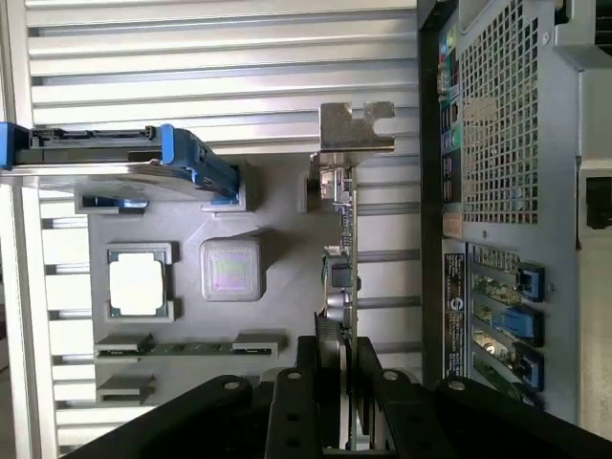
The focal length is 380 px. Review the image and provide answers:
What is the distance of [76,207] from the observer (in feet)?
0.902

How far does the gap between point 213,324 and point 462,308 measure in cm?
20.3

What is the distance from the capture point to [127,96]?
31.8 centimetres

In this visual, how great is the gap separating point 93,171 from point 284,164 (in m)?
0.169

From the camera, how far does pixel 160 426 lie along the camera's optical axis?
81mm

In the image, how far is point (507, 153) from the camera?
197mm

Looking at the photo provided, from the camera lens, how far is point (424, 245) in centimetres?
29.9

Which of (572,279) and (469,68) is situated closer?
(572,279)

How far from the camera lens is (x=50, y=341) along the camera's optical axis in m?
0.326

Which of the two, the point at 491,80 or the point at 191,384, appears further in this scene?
the point at 191,384

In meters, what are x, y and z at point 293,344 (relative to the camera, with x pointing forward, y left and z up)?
(0.316, 0.010, -0.093)

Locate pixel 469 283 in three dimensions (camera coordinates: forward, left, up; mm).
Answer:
(295, -129, -39)

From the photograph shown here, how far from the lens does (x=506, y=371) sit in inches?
8.71

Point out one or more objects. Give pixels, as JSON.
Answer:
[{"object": "gpu", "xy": [343, 258]}]

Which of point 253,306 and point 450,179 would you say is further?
point 253,306

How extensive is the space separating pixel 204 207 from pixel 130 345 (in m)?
0.126

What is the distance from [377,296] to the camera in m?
0.321

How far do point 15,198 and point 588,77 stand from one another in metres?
0.399
